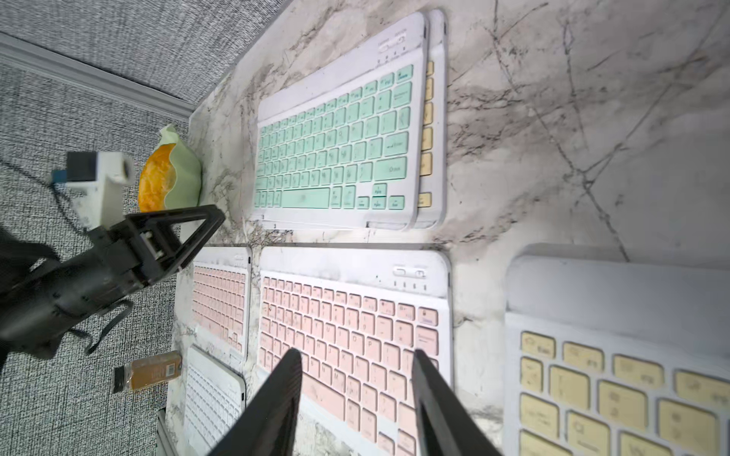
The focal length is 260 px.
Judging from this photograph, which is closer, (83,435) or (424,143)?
(424,143)

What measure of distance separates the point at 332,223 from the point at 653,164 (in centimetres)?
20.5

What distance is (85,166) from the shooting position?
9.63 inches

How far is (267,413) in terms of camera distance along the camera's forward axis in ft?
0.21

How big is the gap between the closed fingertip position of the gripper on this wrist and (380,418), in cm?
13.6

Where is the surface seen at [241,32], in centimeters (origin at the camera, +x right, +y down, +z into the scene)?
(-20.9, -32.2, 46.6)

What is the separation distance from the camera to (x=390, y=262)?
199 millimetres

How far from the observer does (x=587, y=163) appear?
0.411 ft

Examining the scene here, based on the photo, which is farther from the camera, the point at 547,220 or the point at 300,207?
the point at 300,207

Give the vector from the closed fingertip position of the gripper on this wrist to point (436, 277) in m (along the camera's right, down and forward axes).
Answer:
(0.054, -0.016, 0.077)

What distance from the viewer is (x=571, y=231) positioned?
128 millimetres

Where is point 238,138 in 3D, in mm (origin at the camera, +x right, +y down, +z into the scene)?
(-203, -134, 440)

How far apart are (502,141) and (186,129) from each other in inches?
32.55

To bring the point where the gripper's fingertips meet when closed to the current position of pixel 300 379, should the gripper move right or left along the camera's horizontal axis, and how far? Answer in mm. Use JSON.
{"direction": "left", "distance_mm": 21}

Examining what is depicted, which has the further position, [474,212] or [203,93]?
[203,93]

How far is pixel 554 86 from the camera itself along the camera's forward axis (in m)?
0.14

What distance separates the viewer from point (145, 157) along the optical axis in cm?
66.9

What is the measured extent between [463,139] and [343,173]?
0.367ft

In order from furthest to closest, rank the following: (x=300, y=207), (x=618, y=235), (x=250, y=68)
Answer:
(x=250, y=68) → (x=300, y=207) → (x=618, y=235)

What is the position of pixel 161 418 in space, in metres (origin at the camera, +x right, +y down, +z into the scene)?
(-0.485, 0.462, 0.638)

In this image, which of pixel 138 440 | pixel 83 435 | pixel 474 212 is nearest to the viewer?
pixel 474 212

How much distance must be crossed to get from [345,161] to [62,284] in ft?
0.92

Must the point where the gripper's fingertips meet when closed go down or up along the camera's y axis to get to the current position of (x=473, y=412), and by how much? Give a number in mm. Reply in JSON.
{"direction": "down", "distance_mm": 55}

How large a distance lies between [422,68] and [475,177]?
88 mm

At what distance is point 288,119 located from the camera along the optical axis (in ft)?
1.07

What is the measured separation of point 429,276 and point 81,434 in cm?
87.3

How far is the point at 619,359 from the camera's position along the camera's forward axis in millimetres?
111
